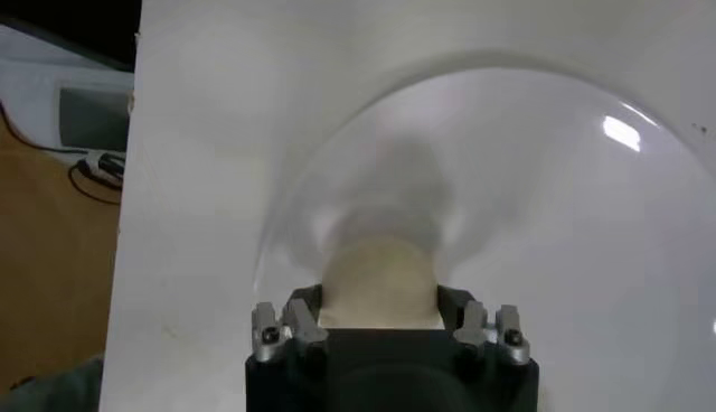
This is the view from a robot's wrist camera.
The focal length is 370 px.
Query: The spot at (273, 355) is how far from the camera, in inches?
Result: 5.6 in
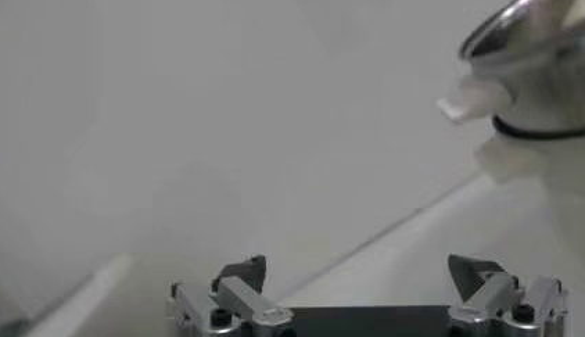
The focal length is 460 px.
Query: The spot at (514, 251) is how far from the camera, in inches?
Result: 18.5 in
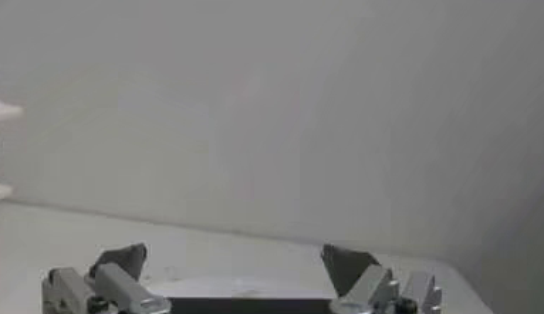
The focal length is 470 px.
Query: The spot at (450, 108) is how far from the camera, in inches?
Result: 22.5 in
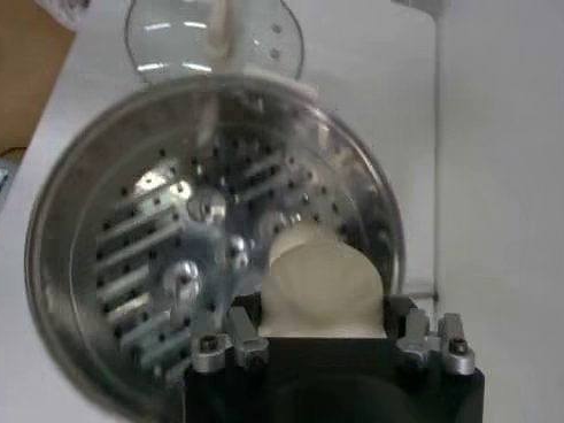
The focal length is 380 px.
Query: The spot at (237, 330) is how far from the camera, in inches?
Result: 6.5 in
